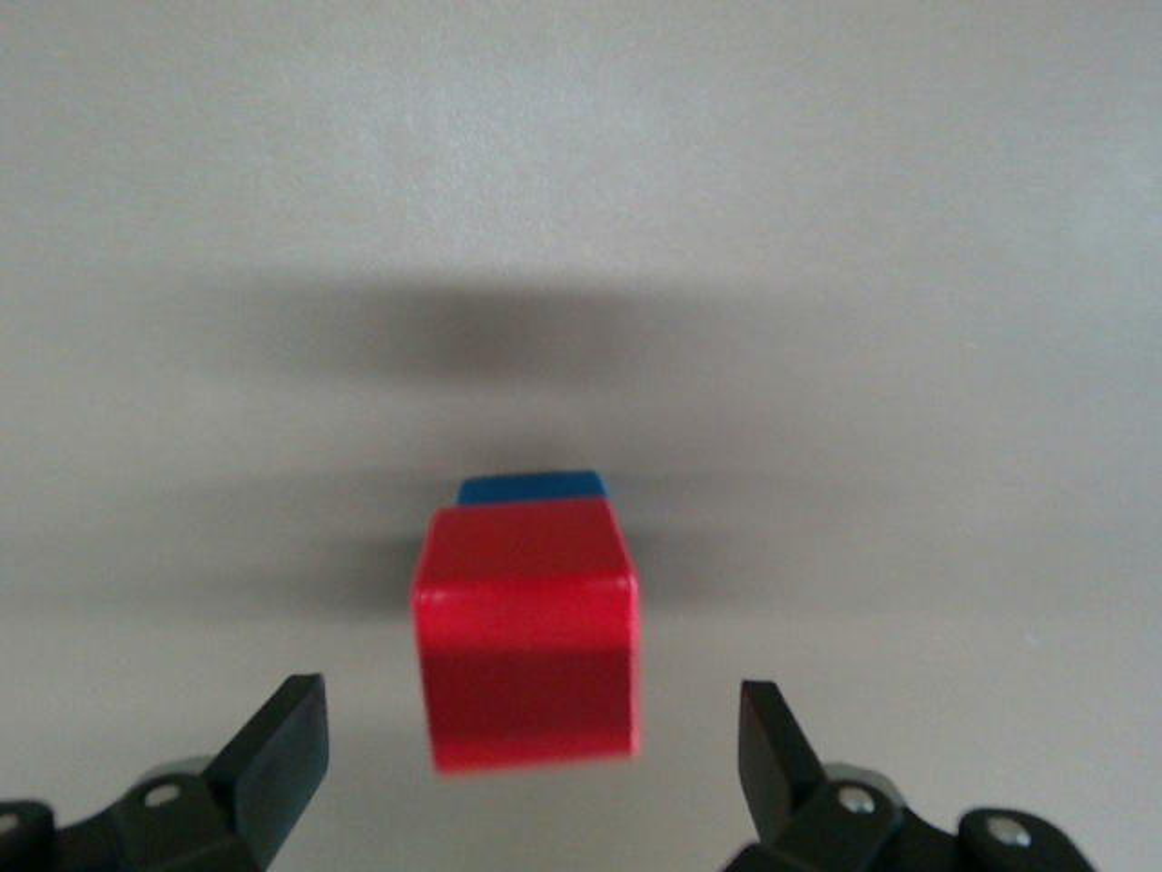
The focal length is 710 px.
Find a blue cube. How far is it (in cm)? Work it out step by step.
Location: (531, 485)
Edges: (459, 491), (602, 484)
Span in pixels = sqrt((602 - 459)^2 + (491 - 484)^2) = 143 px
Physical span: about 4.9 cm
Distance = focal length * physical span / span in pixels = 710 * 4.9 / 143 = 24.3 cm
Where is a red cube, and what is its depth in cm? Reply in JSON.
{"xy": [531, 633], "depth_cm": 15.6}
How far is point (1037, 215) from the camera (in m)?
0.238
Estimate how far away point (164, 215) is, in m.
0.211
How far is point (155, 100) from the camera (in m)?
0.202
